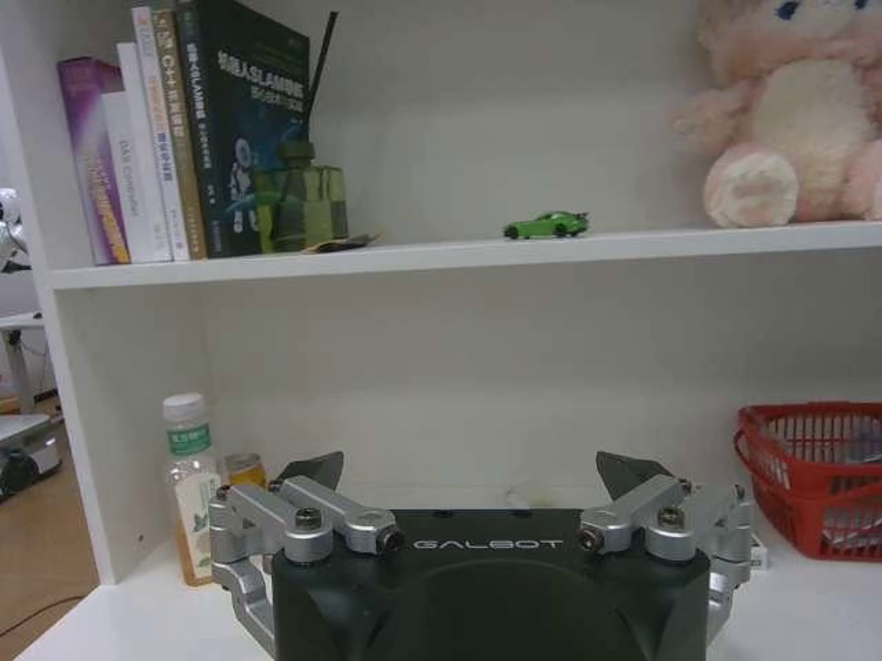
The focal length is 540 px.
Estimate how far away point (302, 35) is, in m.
0.656
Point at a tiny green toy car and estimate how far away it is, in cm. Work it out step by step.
Location: (547, 225)
Edge pixels: (503, 227), (588, 223)
Apparent span = √((588 - 503)² + (227 - 223)²) = 85 px
True span ≈ 8.2 cm
Distance = focal length · true span / apparent span = 540 · 8.2 / 85 = 52.1 cm
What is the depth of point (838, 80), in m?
0.502
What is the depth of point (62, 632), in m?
0.526
